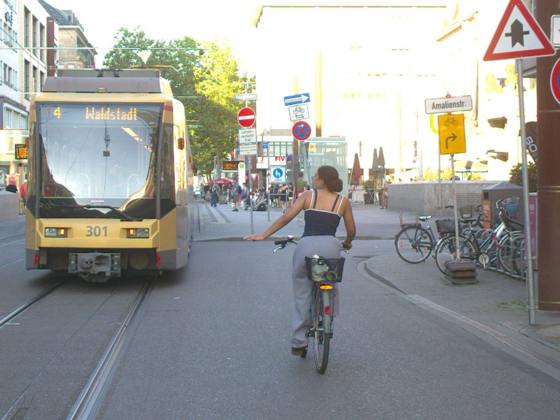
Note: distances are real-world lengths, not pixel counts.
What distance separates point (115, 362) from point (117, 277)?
276 inches

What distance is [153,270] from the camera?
67.0 feet

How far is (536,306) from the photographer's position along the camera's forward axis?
17879mm

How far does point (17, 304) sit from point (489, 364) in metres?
7.76

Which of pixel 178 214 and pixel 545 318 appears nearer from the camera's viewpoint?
pixel 545 318

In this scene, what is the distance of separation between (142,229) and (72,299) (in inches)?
62.0

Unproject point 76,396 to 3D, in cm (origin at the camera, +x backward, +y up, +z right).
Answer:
(-1002, -137, -151)

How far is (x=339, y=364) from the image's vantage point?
10.6 meters

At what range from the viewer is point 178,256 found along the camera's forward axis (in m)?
20.3

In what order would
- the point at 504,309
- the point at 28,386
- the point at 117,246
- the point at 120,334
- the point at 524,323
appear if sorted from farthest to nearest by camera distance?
the point at 117,246
the point at 504,309
the point at 524,323
the point at 120,334
the point at 28,386

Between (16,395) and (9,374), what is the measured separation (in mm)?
1250

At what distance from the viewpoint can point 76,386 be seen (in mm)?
10532

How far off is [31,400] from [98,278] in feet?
33.2

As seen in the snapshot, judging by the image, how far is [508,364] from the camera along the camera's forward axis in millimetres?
12151

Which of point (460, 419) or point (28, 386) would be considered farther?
point (28, 386)

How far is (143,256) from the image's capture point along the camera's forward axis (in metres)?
20.3

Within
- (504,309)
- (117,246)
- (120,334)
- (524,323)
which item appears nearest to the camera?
(120,334)

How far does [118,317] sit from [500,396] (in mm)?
6974

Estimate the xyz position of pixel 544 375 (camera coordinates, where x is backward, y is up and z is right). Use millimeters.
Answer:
(-11474, -1388, 2231)

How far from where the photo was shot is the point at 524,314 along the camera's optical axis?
16776mm

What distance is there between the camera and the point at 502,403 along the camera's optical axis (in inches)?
396

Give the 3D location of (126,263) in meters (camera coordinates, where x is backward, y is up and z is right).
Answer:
(-19.20, -0.76, -2.18)

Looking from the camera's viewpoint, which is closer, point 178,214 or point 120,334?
point 120,334
